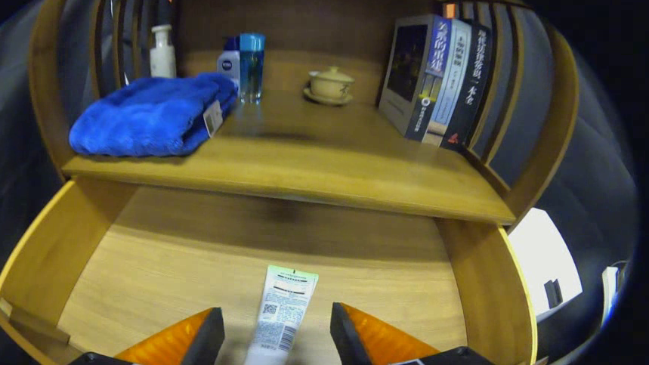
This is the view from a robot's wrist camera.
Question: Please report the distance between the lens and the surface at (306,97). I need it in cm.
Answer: 46.9

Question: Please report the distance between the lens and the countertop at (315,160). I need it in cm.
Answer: 24.7

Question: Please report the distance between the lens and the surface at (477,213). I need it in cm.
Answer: 22.9

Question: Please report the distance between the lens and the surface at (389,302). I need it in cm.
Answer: 24.8

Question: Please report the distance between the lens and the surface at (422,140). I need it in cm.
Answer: 36.3

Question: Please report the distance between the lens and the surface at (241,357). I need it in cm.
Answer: 16.6

